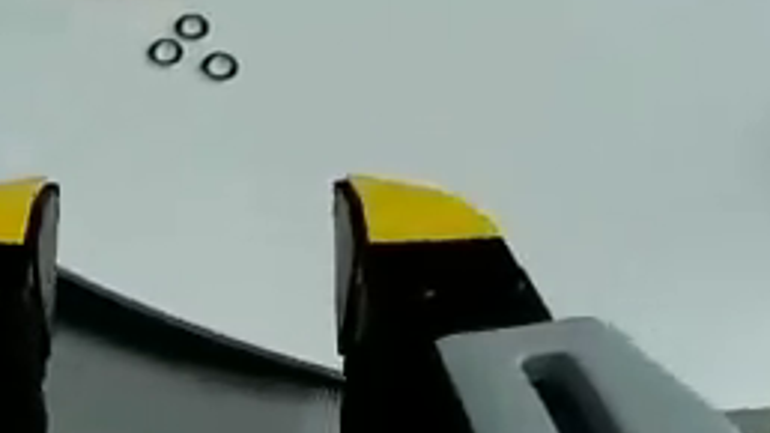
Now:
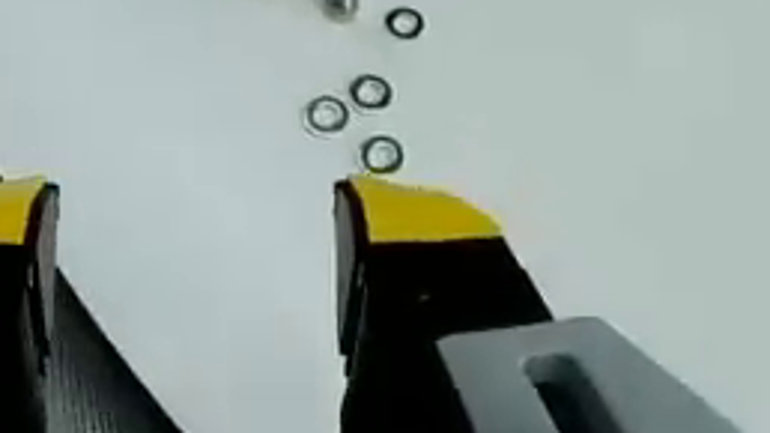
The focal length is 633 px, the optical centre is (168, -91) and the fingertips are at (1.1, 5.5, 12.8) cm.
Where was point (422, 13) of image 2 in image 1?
out of view
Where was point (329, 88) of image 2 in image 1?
[159, 33]
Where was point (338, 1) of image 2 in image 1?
out of view
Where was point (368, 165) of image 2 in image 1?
[211, 76]
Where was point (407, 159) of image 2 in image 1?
[240, 66]
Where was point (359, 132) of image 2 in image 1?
[195, 57]
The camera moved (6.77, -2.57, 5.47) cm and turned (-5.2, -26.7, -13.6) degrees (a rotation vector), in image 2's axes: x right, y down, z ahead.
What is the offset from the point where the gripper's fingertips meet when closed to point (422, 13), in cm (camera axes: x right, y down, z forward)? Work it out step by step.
Same point in image 1: out of view, so can't triangulate
Depth by eye: about 28.4 cm
Right of the camera: about 12.2 cm
Down from the camera: about 5.0 cm
From the fingertips = (right, down, depth) - fingertips = (12.2, 5.0, 28.4) - (1.1, 5.5, 12.8) = (11.1, -0.5, 15.6) cm
Is that point where the fingertips would close? no
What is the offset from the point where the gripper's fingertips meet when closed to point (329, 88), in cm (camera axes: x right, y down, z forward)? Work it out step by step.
Same point in image 1: (159, 33)
Lens distortion: too large to triangulate
Depth by eye: about 26.7 cm
Right of the camera: about 7.2 cm
Down from the camera: about 7.9 cm
From the fingertips = (right, down, depth) - fingertips = (7.2, 7.9, 26.7) - (1.1, 5.5, 12.8) = (6.1, 2.4, 13.9) cm
Is that point where the fingertips would close? no
